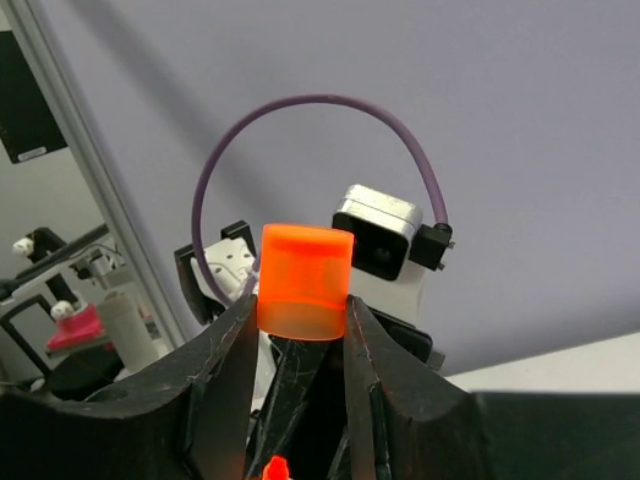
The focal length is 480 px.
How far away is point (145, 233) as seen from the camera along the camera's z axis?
77.5 cm

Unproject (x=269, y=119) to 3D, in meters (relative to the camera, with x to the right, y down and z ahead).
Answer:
(-0.074, -0.177, 0.707)

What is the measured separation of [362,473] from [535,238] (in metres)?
0.749

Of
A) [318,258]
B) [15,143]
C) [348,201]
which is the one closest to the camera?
[318,258]

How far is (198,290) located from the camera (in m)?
0.565

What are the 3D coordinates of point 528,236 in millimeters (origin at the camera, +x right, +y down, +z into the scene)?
(327, -5, 754)

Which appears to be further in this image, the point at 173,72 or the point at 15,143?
the point at 15,143

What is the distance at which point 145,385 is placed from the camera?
0.079 m

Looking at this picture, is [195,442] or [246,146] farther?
[246,146]

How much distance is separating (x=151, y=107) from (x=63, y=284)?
0.888 meters

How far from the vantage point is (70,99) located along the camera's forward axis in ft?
2.350

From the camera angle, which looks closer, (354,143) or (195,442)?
(195,442)

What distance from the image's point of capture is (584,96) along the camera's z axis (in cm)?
68.4

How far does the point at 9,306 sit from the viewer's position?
6.113 ft

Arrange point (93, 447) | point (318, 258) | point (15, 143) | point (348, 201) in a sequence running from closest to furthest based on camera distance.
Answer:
1. point (93, 447)
2. point (318, 258)
3. point (348, 201)
4. point (15, 143)

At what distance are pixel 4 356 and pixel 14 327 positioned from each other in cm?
71.2

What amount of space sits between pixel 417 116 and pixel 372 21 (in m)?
0.146

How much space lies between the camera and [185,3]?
66.2cm

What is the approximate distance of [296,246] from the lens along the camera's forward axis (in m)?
0.132

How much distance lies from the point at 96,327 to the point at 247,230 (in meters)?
0.977

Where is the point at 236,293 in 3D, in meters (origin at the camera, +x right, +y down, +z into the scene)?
(-0.083, 0.053, 0.479)

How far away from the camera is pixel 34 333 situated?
72.99 inches

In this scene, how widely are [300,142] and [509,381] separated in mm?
485
